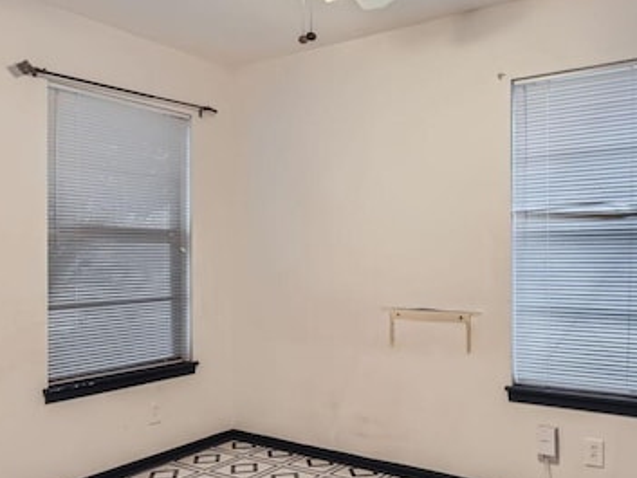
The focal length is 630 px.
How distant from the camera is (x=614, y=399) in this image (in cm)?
278

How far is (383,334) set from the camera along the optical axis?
348cm

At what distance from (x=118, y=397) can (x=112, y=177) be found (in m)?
1.20

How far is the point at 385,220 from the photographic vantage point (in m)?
3.48

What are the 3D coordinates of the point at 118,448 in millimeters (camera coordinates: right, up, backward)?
(-1095, -1145, -3375)

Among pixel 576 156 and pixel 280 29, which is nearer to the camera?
pixel 576 156

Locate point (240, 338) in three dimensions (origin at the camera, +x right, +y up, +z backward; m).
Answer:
(-0.51, -0.65, -4.10)

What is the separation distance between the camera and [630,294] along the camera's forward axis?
280 centimetres

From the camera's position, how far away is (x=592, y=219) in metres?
2.90

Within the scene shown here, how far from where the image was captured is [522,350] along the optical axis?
120 inches

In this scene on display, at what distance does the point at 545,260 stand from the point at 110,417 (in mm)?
2386

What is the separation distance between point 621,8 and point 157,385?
3.04 m

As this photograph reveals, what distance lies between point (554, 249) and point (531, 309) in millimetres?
307

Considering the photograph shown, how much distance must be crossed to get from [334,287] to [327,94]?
3.74 feet

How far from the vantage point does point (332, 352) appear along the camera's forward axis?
12.1 feet

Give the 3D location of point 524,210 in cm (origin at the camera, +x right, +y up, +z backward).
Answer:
(99, 14, -307)

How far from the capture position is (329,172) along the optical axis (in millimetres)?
3719

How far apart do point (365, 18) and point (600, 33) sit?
44.5 inches

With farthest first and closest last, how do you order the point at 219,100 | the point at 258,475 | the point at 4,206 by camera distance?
the point at 219,100 > the point at 258,475 > the point at 4,206

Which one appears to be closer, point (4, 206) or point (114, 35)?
point (4, 206)

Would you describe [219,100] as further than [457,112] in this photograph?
Yes

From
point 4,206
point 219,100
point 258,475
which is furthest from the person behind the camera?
point 219,100

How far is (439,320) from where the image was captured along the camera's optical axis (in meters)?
3.25
